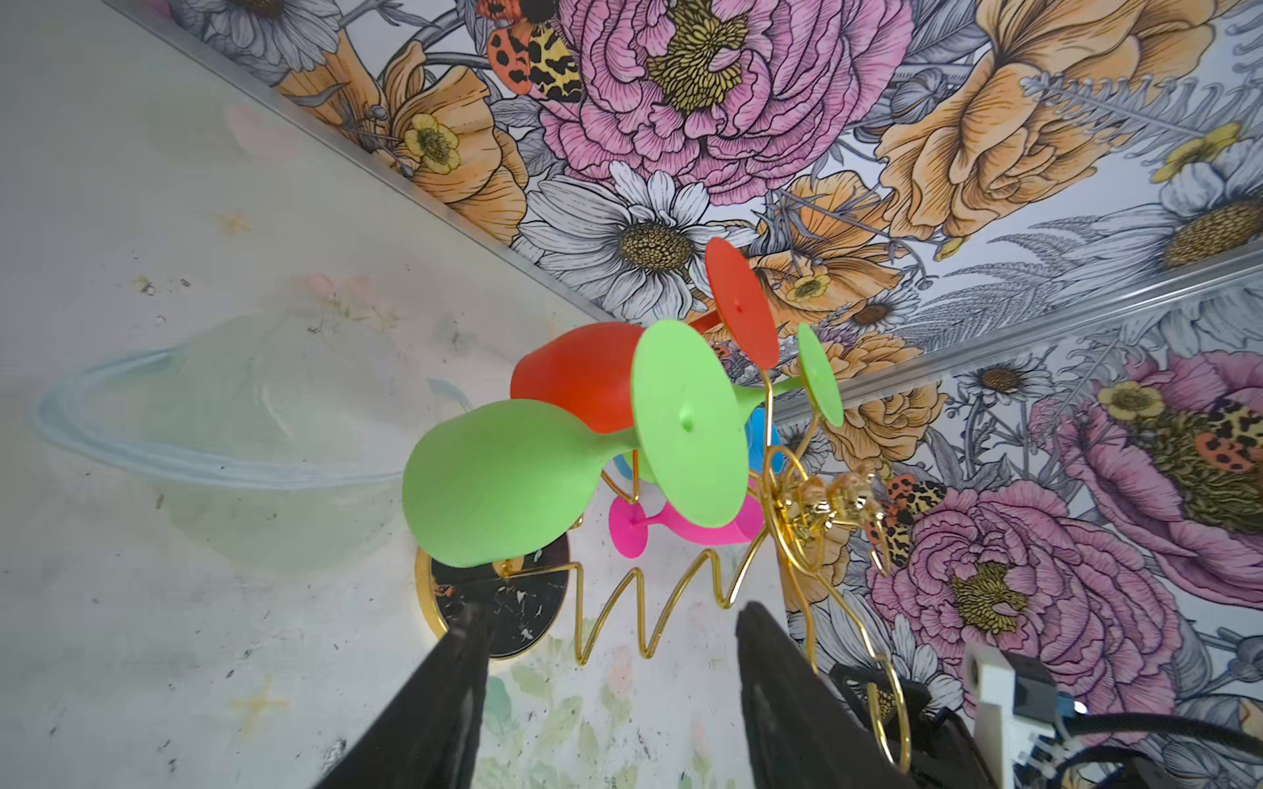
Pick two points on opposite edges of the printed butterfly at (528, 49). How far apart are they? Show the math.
Actual span ≈ 7.2 cm
Edges: (489, 60), (564, 41)
Span in pixels = √((564 − 489)² + (60 − 41)²) = 77 px
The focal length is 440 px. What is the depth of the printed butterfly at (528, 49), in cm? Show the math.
Depth = focal length × actual span / span in pixels = 440 × 7.2 / 77 = 41.1 cm
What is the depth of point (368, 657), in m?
0.327
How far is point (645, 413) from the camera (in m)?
0.149
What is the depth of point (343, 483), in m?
0.350
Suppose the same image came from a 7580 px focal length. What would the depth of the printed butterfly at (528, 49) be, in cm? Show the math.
Depth = focal length × actual span / span in pixels = 7580 × 7.2 / 77 = 708.8 cm
